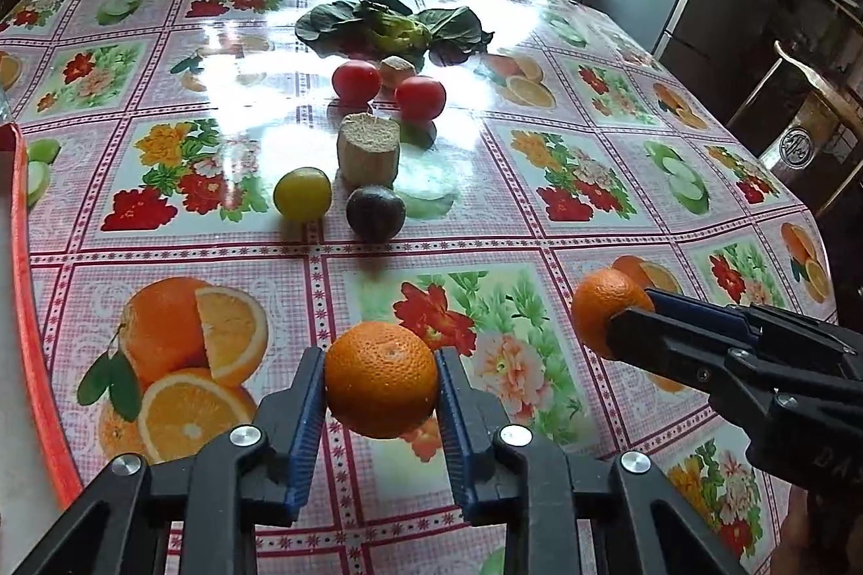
Q1. Is the yellow plum at (301, 194) narrow enough to fit in the gripper, which opens to 50 mm? Answer in JSON.
A1. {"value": true}

Q2. Imagine sliding the dark plum at (374, 213) to where the cut sugarcane stub at (368, 150) is: how far left/right, up/down and forward/back does it go, by the camera's axes? (Unit: mm) Positive means right and up and forward. Answer in JSON.
A2. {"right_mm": -3, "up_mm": 33, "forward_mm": 13}

Q3. From the dark plum at (374, 213), in which camera directions and by how much does the yellow plum at (301, 194) lie? Left/right, up/down, forward/back please. (Unit: mm) Positive means right and up and forward. Answer in JSON.
A3. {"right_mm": -33, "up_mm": 9, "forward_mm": -1}

Q4. Compared with 50 mm, is the dark plum at (374, 213) narrower? Answer in JSON.
A4. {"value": true}

